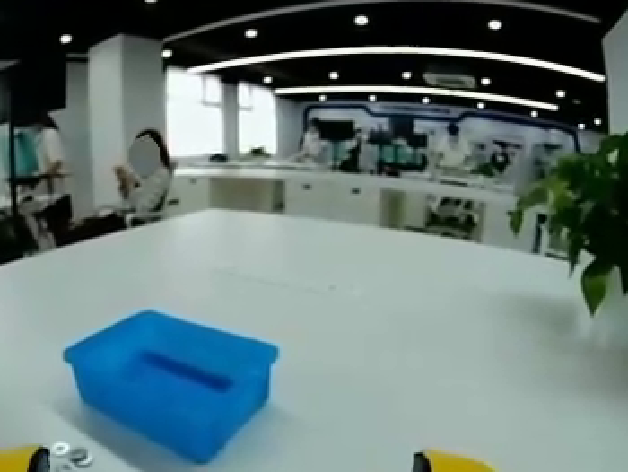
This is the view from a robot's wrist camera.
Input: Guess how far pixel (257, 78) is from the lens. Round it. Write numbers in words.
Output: Nineteen feet.
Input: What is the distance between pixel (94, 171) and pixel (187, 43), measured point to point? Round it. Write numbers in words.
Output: Seven feet.
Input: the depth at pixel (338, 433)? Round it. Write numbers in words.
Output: One foot.
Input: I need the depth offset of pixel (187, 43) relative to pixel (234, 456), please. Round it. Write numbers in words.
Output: Fourteen feet.
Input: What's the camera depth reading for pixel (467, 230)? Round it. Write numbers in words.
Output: Fifteen feet.
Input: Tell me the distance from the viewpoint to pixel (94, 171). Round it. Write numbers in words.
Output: Thirteen feet.
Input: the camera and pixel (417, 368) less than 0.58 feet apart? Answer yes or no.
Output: No.
